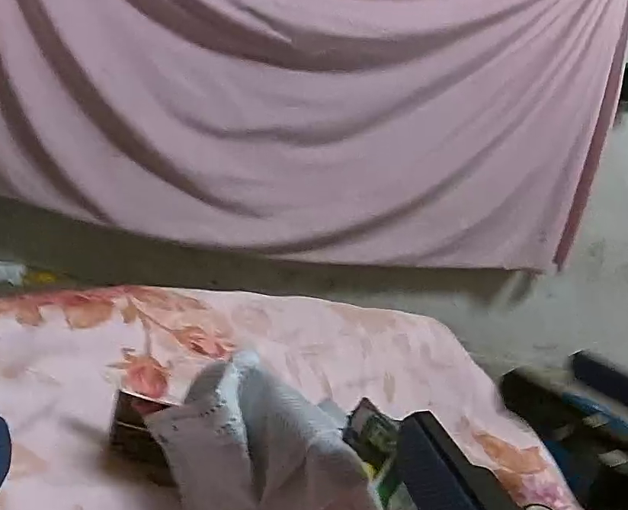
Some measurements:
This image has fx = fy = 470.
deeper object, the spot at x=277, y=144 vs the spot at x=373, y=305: The spot at x=373, y=305.
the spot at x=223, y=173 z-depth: 1.029 m.
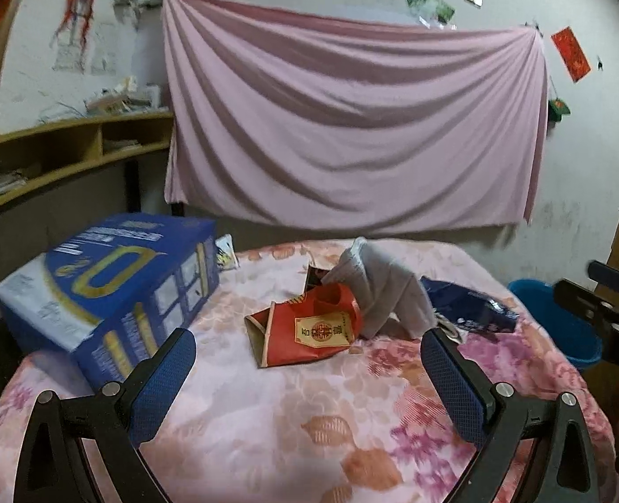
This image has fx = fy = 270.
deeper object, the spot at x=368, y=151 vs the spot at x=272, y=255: The spot at x=368, y=151.
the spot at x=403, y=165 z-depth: 1.073 m.
